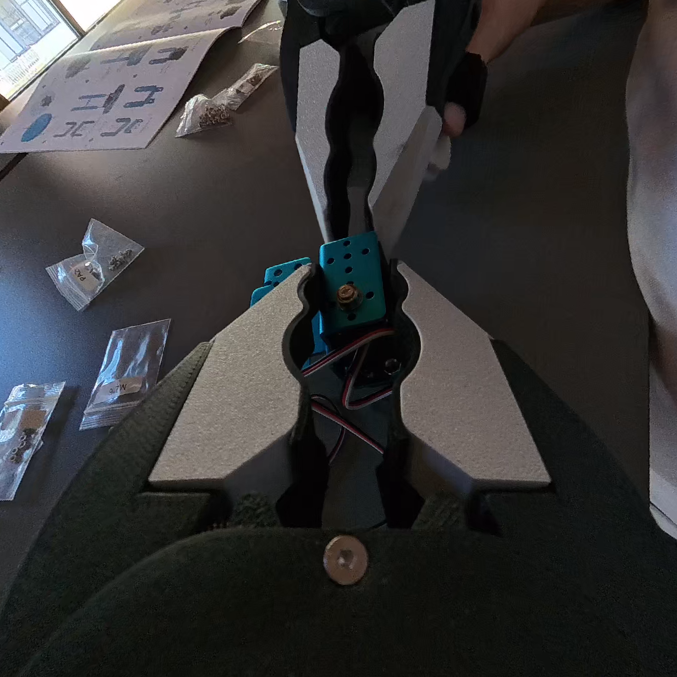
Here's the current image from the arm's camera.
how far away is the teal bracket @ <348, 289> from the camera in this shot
5.0 inches
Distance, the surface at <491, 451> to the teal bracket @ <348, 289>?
2.9 inches
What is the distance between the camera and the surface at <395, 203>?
5.8 inches
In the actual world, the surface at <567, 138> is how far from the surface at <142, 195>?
12.2 inches
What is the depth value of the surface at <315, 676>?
1.8 inches
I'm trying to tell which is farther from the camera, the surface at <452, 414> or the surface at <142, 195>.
The surface at <142, 195>
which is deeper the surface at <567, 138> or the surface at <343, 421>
The surface at <567, 138>
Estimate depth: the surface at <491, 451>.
2.7 inches
